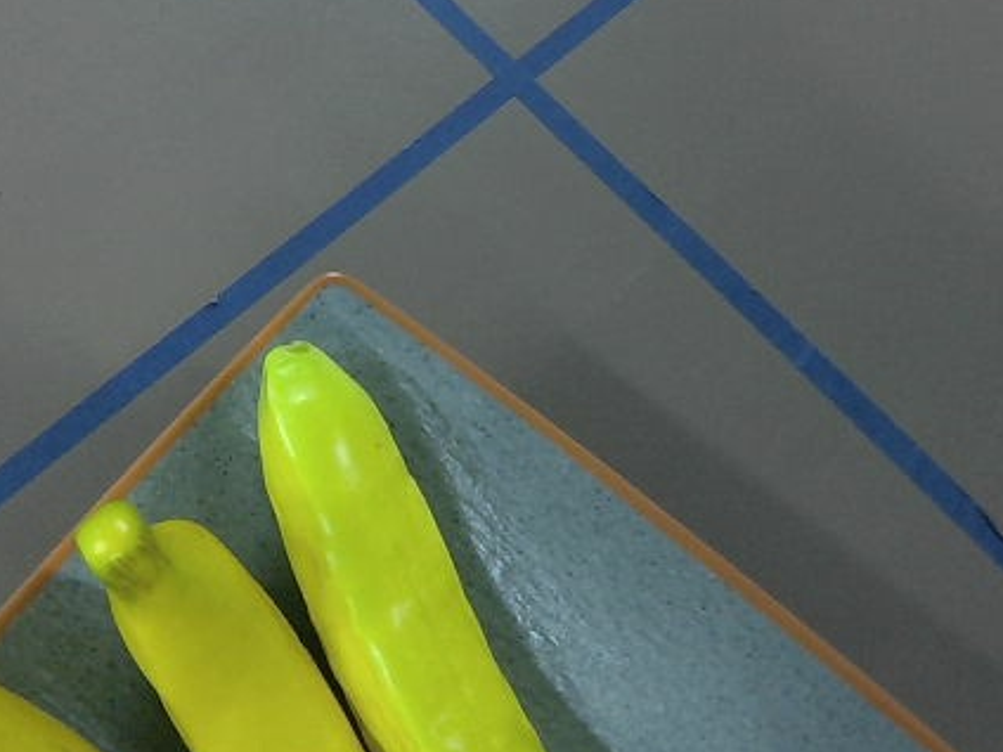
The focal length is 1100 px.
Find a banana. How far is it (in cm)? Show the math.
Pixel: (256, 715)
Edges: (169, 708), (293, 634)
Size in pixels = √((293 - 169)² + (708 - 634)²) = 144 px
Real size ≈ 3.2 cm
Depth = focal length · real size / size in pixels = 1100 · 3.2 / 144 = 24.4 cm
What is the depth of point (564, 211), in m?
0.380
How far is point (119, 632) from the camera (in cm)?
27.5
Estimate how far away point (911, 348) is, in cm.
36.6
